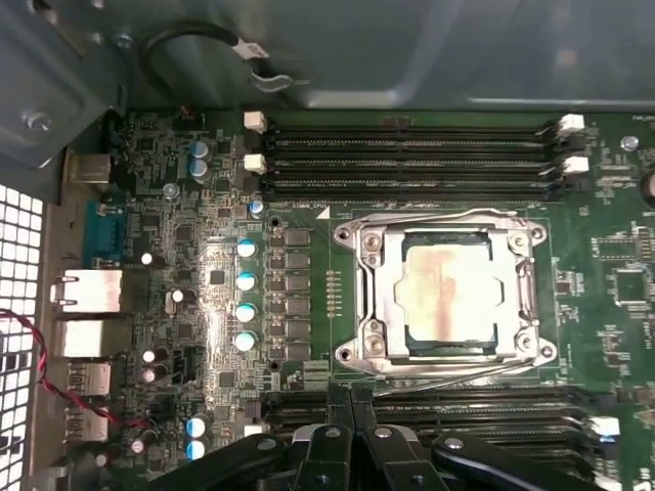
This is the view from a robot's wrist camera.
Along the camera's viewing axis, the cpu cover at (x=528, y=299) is 7.4 inches out.
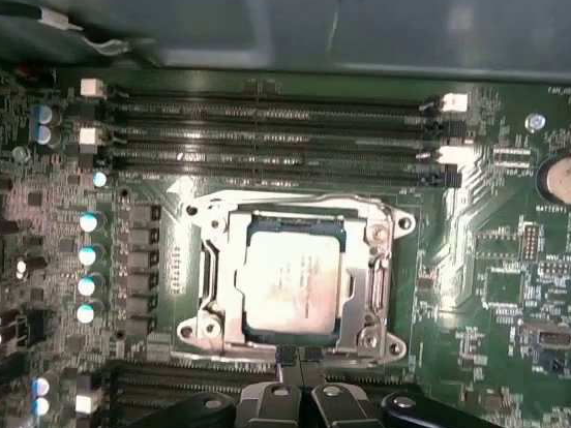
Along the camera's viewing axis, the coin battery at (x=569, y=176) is 6.8 inches out.
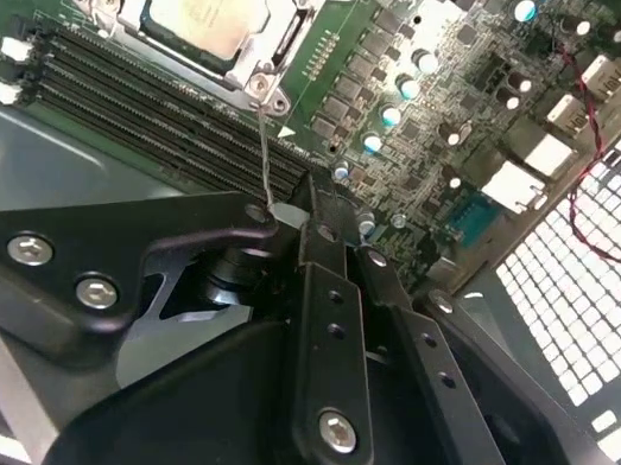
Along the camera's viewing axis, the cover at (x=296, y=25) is 7.6 inches out.
